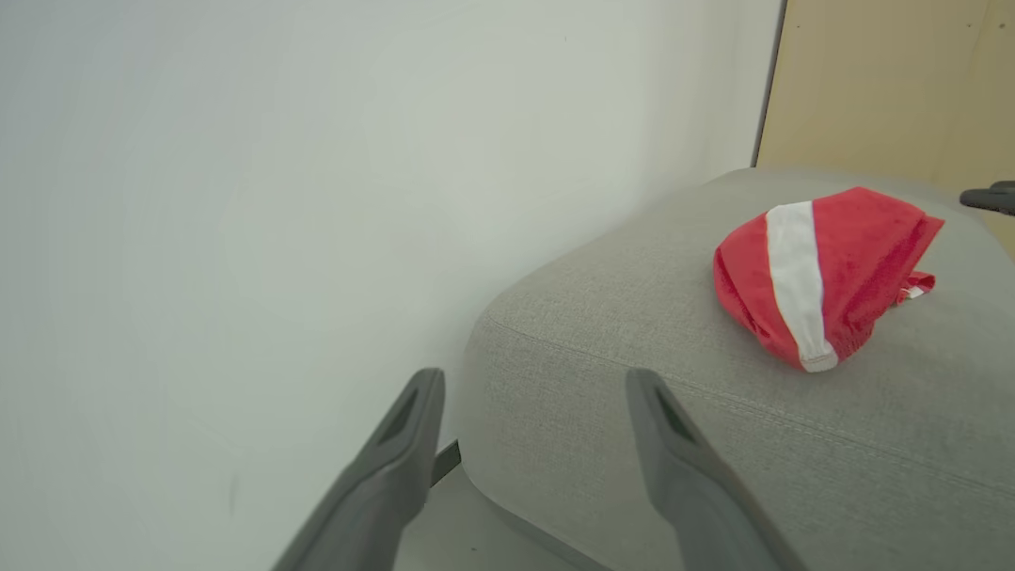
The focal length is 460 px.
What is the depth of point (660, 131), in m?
0.945
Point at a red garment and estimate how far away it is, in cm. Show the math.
Pixel: (814, 262)
Endpoints: (749, 329), (903, 201)
Span in pixels = √((903 − 749)² + (329 − 201)²) = 200 px
Real span ≈ 13.1 cm
Distance from the camera = focal length × real span ÷ span in pixels = 460 × 13.1 ÷ 200 = 30.1 cm
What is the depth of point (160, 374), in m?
0.346
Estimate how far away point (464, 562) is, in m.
0.553
